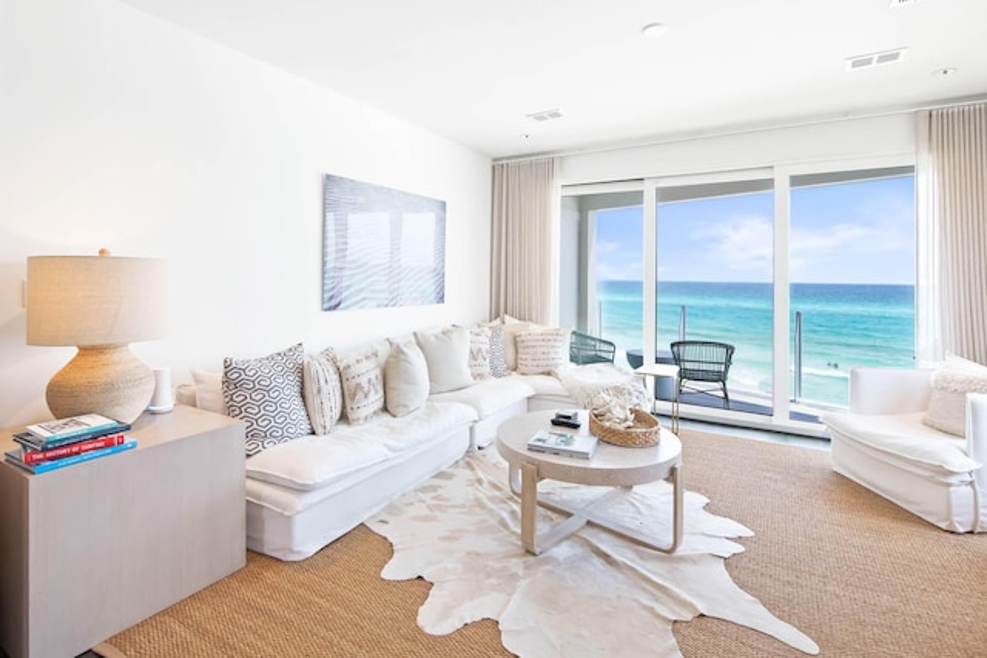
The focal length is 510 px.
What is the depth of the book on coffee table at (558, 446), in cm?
237.9
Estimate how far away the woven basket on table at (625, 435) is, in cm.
244.9
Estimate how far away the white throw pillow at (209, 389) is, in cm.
256.1
